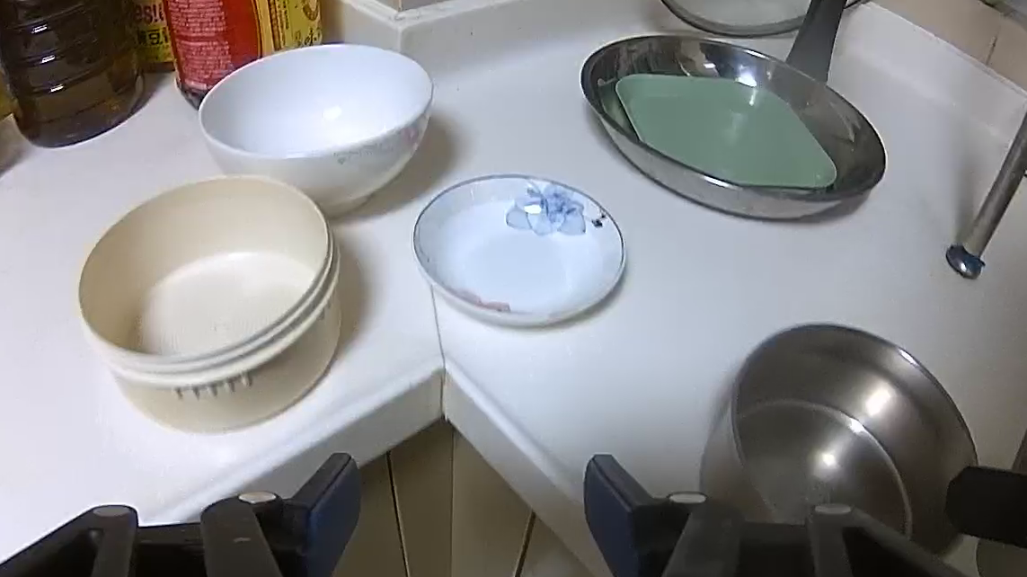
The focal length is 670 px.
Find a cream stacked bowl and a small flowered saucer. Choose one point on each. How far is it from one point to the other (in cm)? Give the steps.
Cream stacked bowl: at (211, 303), depth ≈ 31.6 cm
Small flowered saucer: at (518, 249), depth ≈ 34.5 cm
Difference in the image plane ≈ 15.6 cm
Depth difference = 34.5 - 31.6 = 2.9 cm
Total distance = √(difference in the image plane² + depth difference²) = √(15.6² + 2.9²) = 15.9 cm
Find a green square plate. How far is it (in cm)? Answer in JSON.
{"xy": [728, 132], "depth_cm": 43.7}
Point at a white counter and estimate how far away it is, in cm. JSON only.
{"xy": [669, 312], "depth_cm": 32.0}
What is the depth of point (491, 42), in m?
0.473
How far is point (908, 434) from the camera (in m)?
0.245
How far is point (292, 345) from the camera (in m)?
0.253
